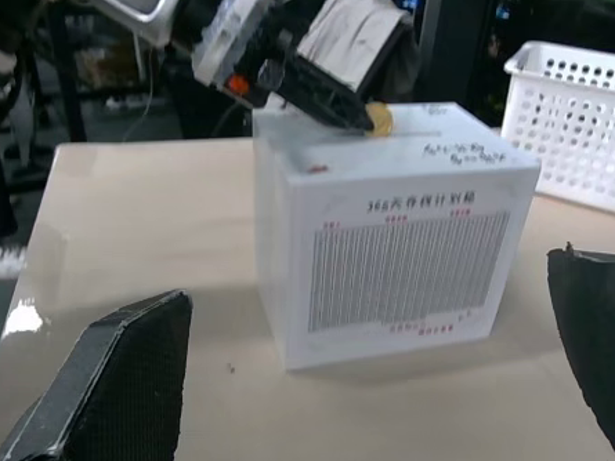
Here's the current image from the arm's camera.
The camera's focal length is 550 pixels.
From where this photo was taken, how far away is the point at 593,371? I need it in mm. 83 millimeters
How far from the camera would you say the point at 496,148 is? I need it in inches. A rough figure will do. 15 inches
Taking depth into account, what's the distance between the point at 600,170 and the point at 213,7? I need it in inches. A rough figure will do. 18 inches
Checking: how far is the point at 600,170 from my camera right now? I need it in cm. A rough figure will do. 58 centimeters
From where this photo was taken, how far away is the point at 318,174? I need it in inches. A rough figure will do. 13 inches
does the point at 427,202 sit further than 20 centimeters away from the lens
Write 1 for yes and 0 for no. 1
